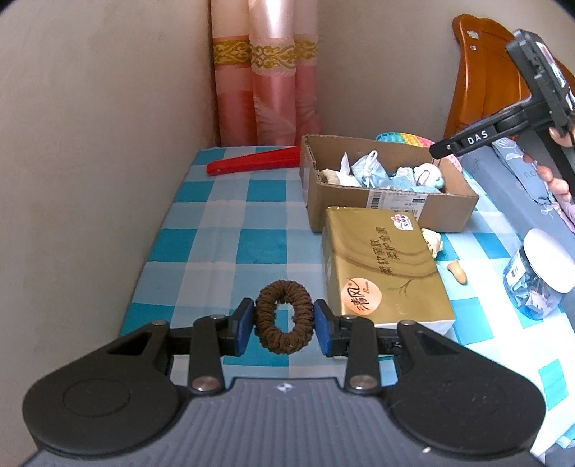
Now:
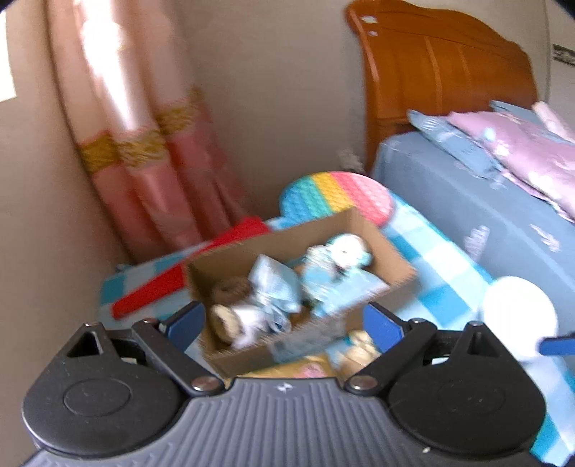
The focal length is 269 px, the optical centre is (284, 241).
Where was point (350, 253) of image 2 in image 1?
[430, 172]
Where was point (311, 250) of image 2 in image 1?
[401, 169]
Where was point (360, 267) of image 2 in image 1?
[434, 186]
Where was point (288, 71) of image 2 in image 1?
[392, 54]
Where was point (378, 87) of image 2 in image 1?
[467, 94]
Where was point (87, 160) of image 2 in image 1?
[217, 53]
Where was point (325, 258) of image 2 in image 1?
[411, 174]
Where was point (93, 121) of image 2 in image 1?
[234, 25]
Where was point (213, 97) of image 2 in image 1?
[322, 54]
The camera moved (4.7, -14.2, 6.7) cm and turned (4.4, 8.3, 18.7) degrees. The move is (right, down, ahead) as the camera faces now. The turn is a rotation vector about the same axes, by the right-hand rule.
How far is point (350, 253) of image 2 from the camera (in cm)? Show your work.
In image 1: (430, 172)
Lens distortion: too large to triangulate
Depth ≈ 30.8 cm
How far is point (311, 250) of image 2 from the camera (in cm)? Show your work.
In image 1: (401, 169)
Lens distortion: too large to triangulate
Depth ≈ 34.9 cm
